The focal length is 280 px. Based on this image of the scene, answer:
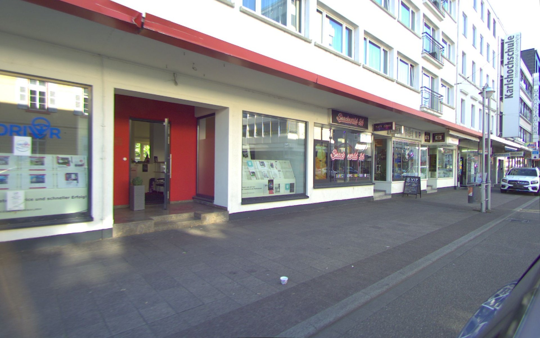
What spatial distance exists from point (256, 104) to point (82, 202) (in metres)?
4.59

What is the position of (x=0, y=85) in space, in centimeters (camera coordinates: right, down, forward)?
(-771, -223, 808)

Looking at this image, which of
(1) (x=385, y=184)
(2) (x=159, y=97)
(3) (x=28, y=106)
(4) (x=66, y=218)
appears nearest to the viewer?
(4) (x=66, y=218)

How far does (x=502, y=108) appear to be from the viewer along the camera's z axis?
92.7 feet

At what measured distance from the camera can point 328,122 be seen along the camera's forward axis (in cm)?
968

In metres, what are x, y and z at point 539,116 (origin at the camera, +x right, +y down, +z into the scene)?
(43.59, -7.59, 44.61)

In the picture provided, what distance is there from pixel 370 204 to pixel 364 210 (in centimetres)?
148

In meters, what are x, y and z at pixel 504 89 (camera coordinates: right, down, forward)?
(24.47, -7.55, 28.68)

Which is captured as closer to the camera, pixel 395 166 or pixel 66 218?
pixel 66 218

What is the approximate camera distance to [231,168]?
7145 mm

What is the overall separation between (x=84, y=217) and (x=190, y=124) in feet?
13.6

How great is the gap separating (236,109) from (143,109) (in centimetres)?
262

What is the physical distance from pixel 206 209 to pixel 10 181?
368 cm

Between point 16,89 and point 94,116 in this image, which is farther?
point 16,89

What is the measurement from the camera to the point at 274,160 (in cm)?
903

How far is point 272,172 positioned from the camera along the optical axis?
881 centimetres

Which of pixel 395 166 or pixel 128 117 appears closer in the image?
pixel 128 117

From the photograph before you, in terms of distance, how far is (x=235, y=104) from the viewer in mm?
7197

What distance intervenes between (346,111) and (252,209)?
5.10 m

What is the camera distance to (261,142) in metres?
11.0

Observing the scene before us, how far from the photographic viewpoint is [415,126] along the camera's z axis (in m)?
14.2

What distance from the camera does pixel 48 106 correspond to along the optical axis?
8.81 metres

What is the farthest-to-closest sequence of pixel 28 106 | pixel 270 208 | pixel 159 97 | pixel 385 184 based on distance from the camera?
pixel 385 184, pixel 28 106, pixel 270 208, pixel 159 97
